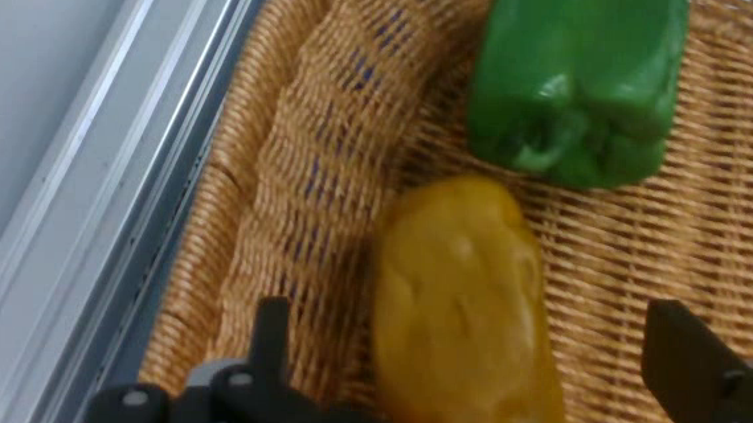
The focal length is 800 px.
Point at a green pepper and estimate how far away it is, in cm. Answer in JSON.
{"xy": [581, 60], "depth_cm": 24.4}
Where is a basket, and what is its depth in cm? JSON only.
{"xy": [291, 152], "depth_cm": 28.2}
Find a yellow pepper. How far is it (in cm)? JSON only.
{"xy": [463, 311], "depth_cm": 23.6}
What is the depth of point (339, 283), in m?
0.29
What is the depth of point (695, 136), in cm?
29.6
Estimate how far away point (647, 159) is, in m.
0.26
